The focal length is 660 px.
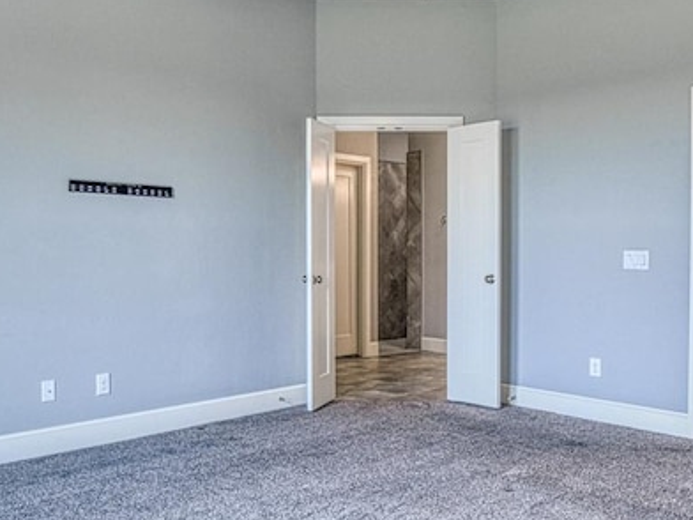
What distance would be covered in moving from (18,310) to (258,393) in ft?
5.83

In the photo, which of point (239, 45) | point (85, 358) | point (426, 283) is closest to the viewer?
point (85, 358)

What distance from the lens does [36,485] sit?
3460 millimetres

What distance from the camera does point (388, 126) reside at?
17.4 ft

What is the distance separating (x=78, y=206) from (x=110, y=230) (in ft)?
0.79

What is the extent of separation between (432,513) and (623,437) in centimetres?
184

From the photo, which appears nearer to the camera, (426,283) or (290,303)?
(290,303)

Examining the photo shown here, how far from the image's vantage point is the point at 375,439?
13.7ft

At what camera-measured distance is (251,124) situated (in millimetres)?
4968

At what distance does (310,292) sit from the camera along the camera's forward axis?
4.91m

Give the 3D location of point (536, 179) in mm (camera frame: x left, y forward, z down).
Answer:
(-1471, 4994, -621)

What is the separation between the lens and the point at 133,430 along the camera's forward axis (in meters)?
4.34

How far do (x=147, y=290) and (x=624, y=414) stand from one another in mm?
3359

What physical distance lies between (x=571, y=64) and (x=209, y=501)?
3849 millimetres

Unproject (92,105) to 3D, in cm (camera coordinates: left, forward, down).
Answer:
(155, 417, -95)

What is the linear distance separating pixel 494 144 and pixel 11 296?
338 cm

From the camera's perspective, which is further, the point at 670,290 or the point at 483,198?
the point at 483,198

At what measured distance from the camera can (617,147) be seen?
4.51 metres

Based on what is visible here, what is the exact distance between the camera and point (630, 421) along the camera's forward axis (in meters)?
4.41

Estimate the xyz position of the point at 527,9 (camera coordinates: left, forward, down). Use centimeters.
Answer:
(-141, 504, -194)

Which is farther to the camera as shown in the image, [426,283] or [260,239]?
[426,283]

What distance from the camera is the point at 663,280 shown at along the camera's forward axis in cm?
427

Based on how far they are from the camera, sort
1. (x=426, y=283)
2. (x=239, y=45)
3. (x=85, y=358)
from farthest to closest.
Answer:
1. (x=426, y=283)
2. (x=239, y=45)
3. (x=85, y=358)
